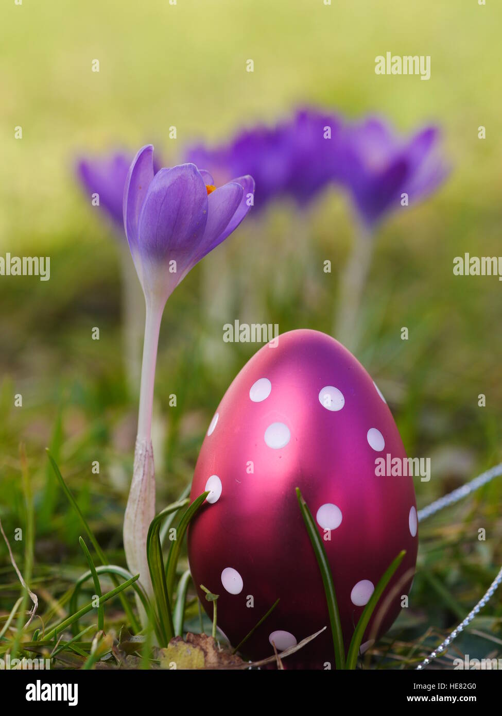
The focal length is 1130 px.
Q: Give me the width of the pink easter egg at (x=262, y=510), please. (Unit: cm) Format: JSON
A: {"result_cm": 4.3}
Q: Measure how far the pink easter egg at (x=262, y=510) and the purple crocus flower at (x=162, y=262) are from each other. (Unit: cm) Format: JSON
A: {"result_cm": 5.0}
Q: Before I go further, how long is the pink easter egg at (x=262, y=510)? (Unit: cm) Format: JSON
A: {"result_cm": 6.4}
